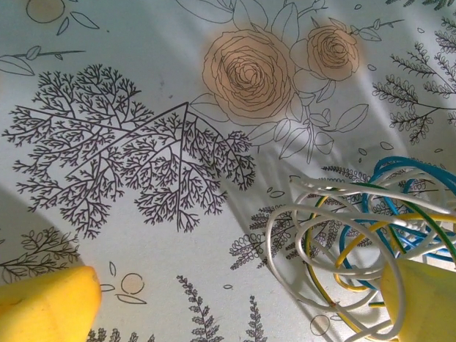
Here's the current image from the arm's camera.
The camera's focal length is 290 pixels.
Measured in 3D, the distance from the spot at pixel 77,184 to the spot at pixel 158,122 is 4 cm.
The camera depth at the flower-printed tablecloth at pixel 142,105 is 11 cm.
Along the camera's viewing axis, the spot at pixel 168,143 is 11 cm out.
Along the camera's viewing axis, the spot at pixel 265,255 is 11 cm out.
